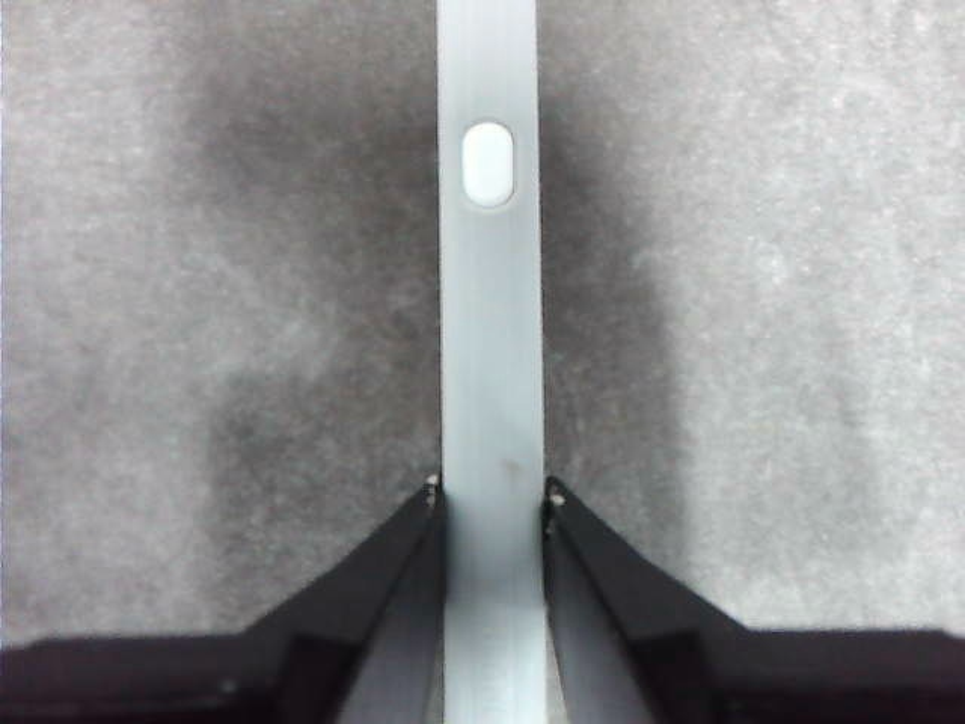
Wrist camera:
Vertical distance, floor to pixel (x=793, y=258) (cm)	0.0
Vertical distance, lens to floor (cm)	14.1
